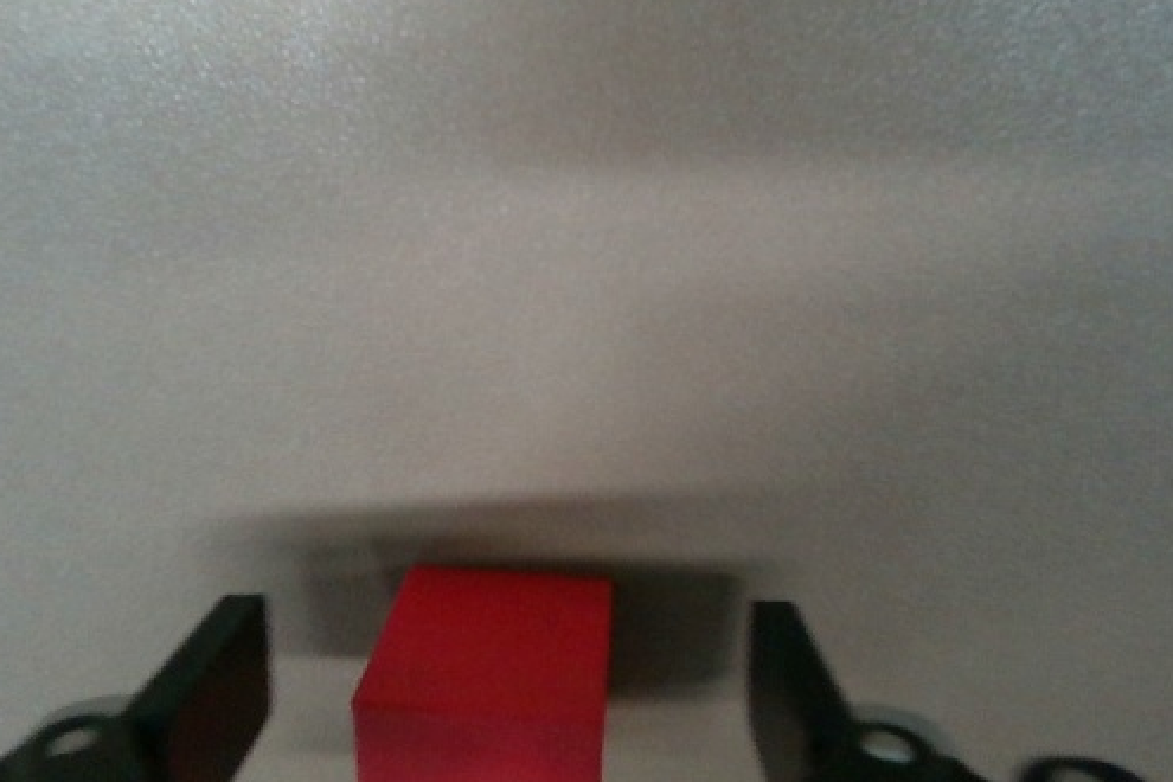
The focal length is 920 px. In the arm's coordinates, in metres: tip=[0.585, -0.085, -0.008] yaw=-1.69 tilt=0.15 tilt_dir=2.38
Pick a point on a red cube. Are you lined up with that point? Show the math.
Red cube: at (482, 719)
Spot straight below the gripper: (506, 665)
Gap right in the picture ~ 0.005 m, after correcting for the viewing angle (in raw pixels, the point is left of the landing spot)
Gap up in the picture ~ 0.021 m, after correcting for the viewing angle (in raw pixels, the point is below the landing spot)
Picture right, in the arm's axes = (cos(yaw), sin(yaw)) = (cos(-1.69), sin(-1.69)) = (-0.119, -0.993)
Picture up, in the arm's axes = (-sin(yaw), cos(yaw)) = (0.993, -0.119)
Move = gap right * picture right + gap up * picture up = 0.005 * (-0.119, -0.993) + 0.021 * (0.993, -0.119) = (0.020, -0.007) m
Goal = tip + move = (0.585, -0.085) + (0.020, -0.007) = (0.605, -0.092) m
Distance to move = sqrt(0.020**2 + (-0.007)**2) = 0.021 m
Lined up (within 0.02 m)? 0.021 >= 0.02, so no
